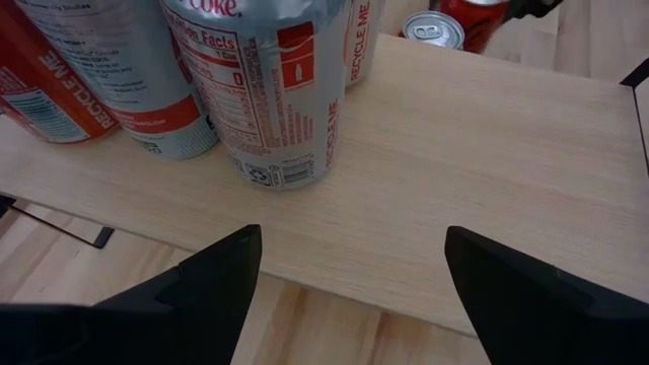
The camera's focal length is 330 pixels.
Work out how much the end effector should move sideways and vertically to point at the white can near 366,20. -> Shift 11 mm right and 79 mm up.
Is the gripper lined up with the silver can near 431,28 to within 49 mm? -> no
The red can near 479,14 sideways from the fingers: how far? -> Estimate: 133 mm right.
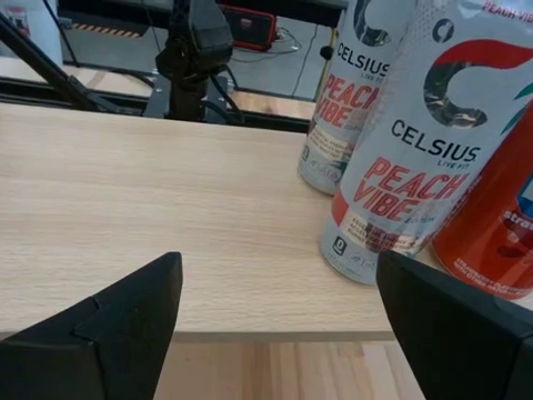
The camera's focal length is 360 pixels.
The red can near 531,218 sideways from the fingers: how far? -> Estimate: 129 mm right.
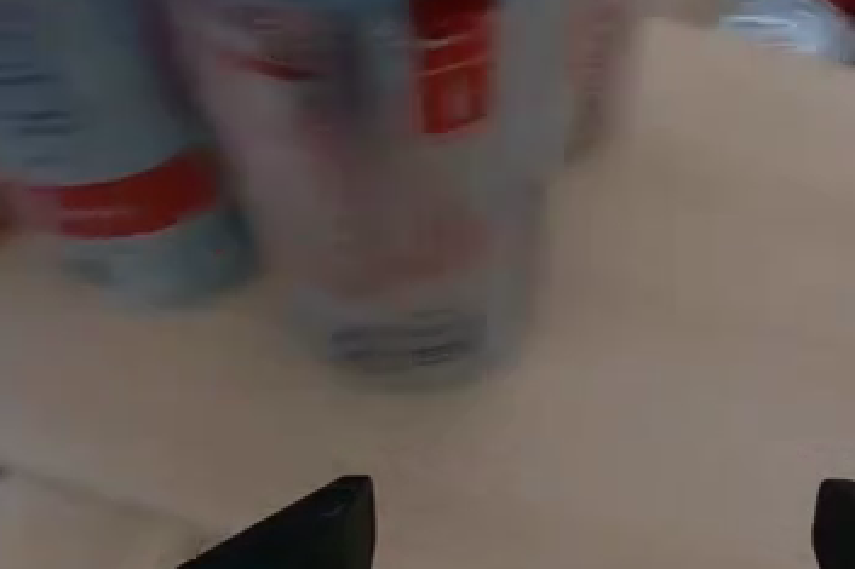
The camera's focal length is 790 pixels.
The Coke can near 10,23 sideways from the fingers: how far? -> Estimate: 85 mm left.
